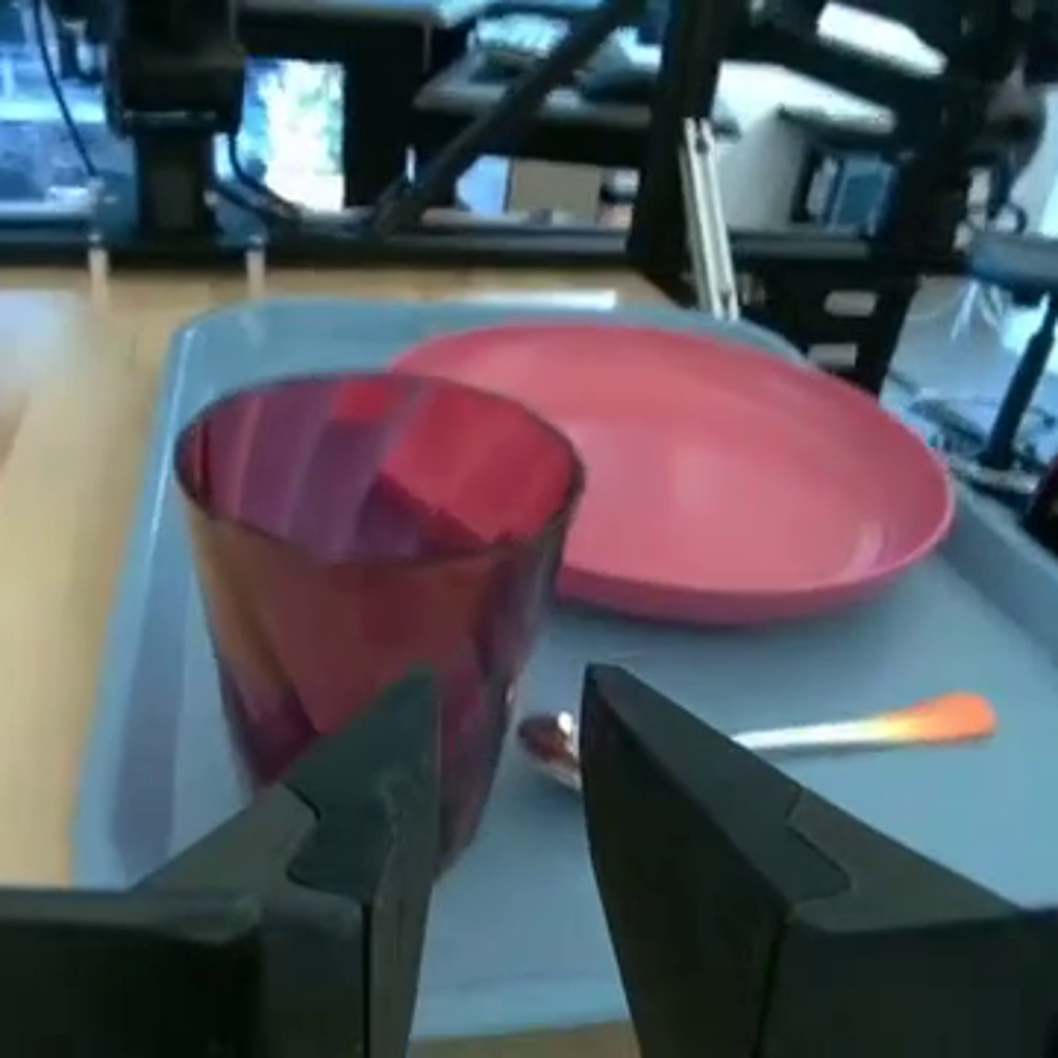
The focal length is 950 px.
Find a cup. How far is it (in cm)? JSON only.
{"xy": [380, 486], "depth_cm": 26.0}
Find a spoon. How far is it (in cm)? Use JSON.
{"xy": [953, 718], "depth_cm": 33.1}
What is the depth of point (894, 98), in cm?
72.0
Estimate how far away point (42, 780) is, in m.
0.289
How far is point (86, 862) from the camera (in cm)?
23.7
